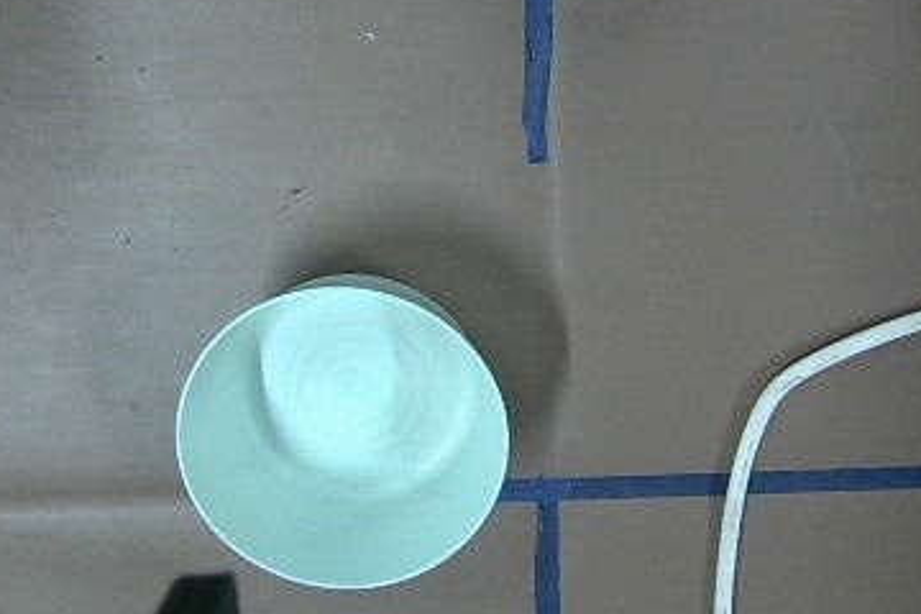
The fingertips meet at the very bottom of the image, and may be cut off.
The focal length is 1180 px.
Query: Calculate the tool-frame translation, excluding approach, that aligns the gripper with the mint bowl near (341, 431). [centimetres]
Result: left by 7.9 cm, then down by 7.6 cm
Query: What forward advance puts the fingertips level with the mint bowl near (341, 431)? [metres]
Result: 0.305 m
